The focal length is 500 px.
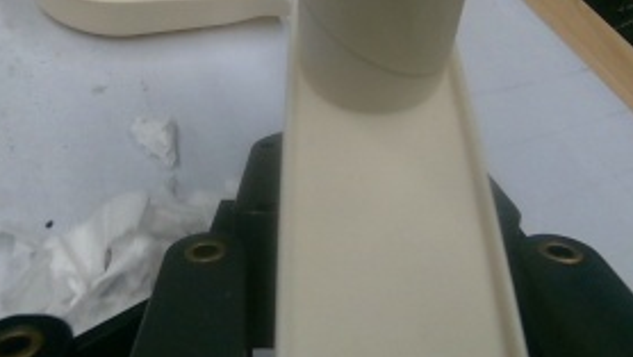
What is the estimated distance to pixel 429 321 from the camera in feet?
0.221

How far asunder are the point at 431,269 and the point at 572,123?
0.661 feet

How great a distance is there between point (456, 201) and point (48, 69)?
0.519ft

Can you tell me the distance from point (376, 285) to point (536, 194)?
15.6 cm

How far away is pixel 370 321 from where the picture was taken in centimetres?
6.8

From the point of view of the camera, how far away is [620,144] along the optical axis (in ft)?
0.783

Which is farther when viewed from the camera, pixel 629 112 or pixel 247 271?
pixel 629 112

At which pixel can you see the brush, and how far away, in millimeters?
[381, 230], 77 millimeters

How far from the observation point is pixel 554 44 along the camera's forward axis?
27.7 centimetres

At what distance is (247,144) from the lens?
17.9 cm

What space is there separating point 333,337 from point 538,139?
0.191 metres

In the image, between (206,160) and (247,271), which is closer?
(247,271)

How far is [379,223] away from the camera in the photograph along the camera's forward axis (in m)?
0.077

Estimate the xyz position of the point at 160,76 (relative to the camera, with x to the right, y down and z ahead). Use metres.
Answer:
(-0.060, -0.039, 0.187)

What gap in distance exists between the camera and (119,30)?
0.187 metres

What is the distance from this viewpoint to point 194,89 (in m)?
0.188

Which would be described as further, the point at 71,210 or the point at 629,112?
the point at 629,112

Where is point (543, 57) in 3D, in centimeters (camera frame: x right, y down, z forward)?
(12.3, -6.6, 26.6)
